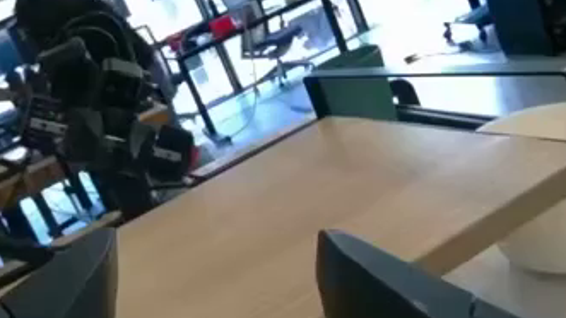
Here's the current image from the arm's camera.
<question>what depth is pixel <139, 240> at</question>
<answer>roughly 31.3 cm</answer>
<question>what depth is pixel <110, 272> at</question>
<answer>roughly 8.9 cm</answer>
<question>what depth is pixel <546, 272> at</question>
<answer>roughly 41.4 cm</answer>
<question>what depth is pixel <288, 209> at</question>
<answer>roughly 27.8 cm</answer>
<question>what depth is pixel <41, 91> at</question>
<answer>roughly 51.9 cm</answer>
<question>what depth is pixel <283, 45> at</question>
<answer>roughly 386.0 cm</answer>
